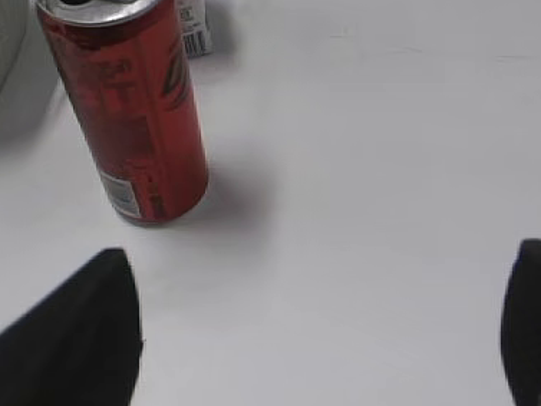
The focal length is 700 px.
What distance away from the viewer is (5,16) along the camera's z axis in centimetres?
41.9

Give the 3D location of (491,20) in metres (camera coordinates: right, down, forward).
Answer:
(0.150, -0.124, 0.464)

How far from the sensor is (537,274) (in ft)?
0.35

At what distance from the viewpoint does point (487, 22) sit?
1.520 ft

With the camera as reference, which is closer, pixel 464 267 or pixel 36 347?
pixel 36 347

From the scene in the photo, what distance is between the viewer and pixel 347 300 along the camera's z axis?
0.35 metres

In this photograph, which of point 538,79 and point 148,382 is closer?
point 148,382

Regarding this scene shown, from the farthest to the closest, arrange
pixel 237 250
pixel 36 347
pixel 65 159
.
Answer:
pixel 65 159 → pixel 237 250 → pixel 36 347

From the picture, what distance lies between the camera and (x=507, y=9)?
1.543 feet

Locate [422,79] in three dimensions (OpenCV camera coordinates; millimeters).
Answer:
(96, -78, 435)

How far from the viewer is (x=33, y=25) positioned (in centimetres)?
47.9

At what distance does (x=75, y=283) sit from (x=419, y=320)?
0.26 metres

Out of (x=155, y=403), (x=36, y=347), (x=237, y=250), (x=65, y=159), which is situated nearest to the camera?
(x=36, y=347)

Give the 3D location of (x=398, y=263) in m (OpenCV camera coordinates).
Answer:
(0.065, 0.031, 0.359)

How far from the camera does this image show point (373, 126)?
1.358 feet

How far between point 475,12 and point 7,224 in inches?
12.74

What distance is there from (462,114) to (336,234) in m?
0.12

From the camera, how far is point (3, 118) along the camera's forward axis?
43.2 cm

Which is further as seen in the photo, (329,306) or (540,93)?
(540,93)

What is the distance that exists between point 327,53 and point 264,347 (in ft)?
0.67

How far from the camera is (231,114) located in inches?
16.75

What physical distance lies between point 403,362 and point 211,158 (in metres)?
0.16

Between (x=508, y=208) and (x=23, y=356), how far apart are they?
32.8 cm
